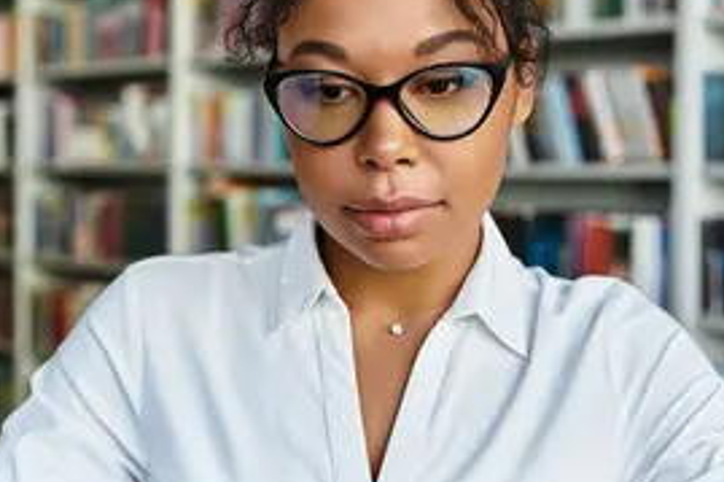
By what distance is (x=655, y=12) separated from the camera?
3.84 metres

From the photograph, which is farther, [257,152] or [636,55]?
[257,152]

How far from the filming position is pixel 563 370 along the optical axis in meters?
1.23

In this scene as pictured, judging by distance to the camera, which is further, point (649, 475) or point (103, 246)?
point (103, 246)

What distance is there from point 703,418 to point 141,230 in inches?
171

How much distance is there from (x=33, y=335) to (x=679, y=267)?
2845 millimetres

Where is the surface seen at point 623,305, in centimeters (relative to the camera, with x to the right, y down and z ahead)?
(20, 5, 124)

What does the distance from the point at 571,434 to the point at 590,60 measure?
124 inches

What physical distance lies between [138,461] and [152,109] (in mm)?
4088

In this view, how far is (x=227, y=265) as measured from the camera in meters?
1.36

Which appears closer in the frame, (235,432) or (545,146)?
(235,432)

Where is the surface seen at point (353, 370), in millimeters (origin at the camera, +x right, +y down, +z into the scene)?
(-6, 100, 1251)

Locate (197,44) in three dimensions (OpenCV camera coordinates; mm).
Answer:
(-521, -623, 5167)

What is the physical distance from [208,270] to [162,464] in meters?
0.17

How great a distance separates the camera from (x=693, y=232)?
3.70m

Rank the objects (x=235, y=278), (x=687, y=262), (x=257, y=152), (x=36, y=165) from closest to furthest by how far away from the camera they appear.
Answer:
1. (x=235, y=278)
2. (x=687, y=262)
3. (x=257, y=152)
4. (x=36, y=165)

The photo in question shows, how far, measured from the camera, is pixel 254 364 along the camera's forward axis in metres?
1.29

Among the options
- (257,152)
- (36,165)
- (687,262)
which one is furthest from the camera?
(36,165)

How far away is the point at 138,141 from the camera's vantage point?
5.41m

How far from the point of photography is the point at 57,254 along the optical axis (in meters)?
5.75

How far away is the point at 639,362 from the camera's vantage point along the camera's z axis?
120cm

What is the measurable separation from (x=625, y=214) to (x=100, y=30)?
91.9 inches

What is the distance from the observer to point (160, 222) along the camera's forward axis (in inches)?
208
